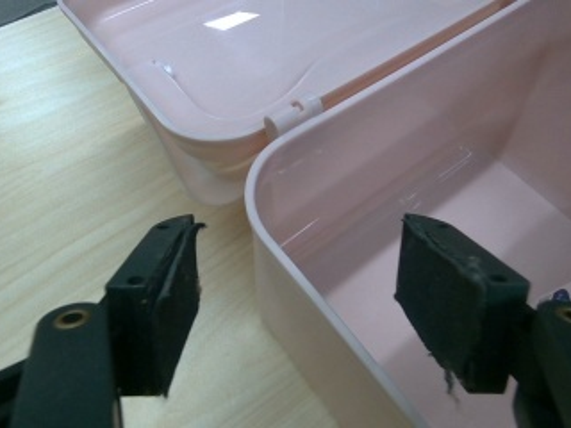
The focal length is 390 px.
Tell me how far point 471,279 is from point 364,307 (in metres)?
0.16

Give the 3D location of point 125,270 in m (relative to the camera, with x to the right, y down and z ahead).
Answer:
(-0.030, 0.011, 0.071)

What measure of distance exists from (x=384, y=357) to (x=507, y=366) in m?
0.15

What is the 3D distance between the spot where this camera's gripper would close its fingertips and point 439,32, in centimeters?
12.2

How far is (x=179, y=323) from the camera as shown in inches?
3.22

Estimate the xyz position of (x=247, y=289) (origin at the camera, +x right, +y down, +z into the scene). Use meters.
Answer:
(-0.023, 0.046, 0.232)

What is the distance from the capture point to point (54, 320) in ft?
0.21

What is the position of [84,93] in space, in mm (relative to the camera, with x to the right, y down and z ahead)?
(-158, -95, 297)

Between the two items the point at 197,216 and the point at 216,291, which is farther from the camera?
the point at 197,216

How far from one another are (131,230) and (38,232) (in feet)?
0.19

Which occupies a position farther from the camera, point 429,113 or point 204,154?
point 429,113

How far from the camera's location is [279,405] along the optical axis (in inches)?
8.03

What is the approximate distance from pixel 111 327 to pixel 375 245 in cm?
20.1

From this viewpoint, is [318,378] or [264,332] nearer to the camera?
[318,378]

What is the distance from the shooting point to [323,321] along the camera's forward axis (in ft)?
0.37

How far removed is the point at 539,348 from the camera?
6.5cm

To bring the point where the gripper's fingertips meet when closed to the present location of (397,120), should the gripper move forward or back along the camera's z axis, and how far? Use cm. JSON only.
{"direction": "forward", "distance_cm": 6.6}

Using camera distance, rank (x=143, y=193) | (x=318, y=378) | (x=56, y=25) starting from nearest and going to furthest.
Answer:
(x=318, y=378)
(x=143, y=193)
(x=56, y=25)

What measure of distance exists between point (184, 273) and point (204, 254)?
158 mm

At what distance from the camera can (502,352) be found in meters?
0.07

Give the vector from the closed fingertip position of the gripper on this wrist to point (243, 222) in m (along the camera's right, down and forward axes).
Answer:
(-0.032, -0.002, 0.139)

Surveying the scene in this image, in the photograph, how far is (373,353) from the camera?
0.706ft

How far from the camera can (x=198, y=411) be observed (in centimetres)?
20.0

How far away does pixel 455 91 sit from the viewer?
20.0 cm

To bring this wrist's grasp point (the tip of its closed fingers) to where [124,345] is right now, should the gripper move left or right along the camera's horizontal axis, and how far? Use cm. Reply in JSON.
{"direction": "left", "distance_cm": 3.4}

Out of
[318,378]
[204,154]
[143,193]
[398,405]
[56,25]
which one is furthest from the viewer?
[56,25]

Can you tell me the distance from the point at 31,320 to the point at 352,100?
0.695 ft
